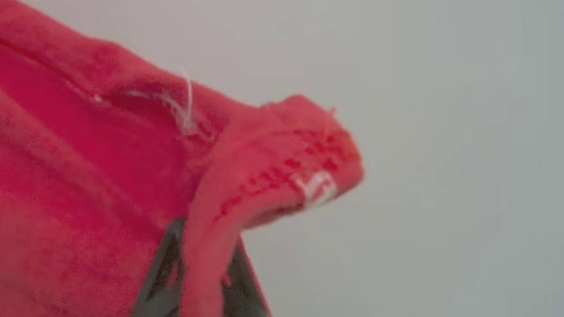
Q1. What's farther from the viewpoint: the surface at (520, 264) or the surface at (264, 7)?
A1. the surface at (520, 264)

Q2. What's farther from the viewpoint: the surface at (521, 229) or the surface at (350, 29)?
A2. the surface at (521, 229)

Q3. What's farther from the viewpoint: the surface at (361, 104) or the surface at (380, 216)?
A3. the surface at (380, 216)

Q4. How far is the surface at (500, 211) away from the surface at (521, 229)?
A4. 21 millimeters

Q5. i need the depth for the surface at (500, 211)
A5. 332 millimeters

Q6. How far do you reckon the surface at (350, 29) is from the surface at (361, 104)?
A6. 49 millimeters

